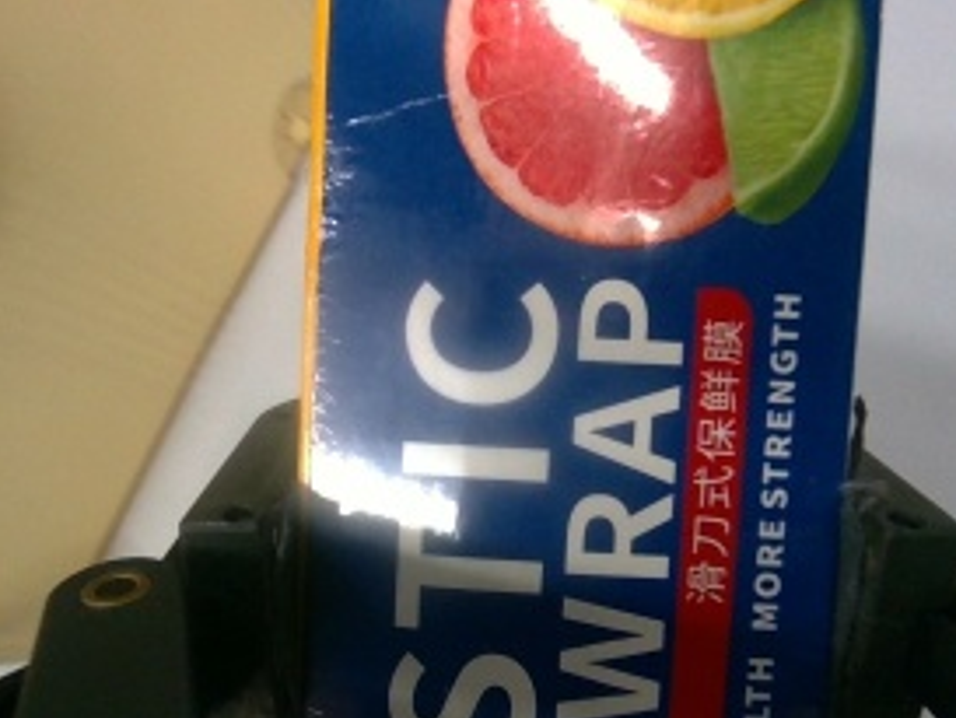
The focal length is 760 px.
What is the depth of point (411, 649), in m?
0.077
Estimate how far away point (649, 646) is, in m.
0.075
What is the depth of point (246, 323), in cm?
35.9
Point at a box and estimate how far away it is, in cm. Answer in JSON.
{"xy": [597, 155], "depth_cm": 7.3}
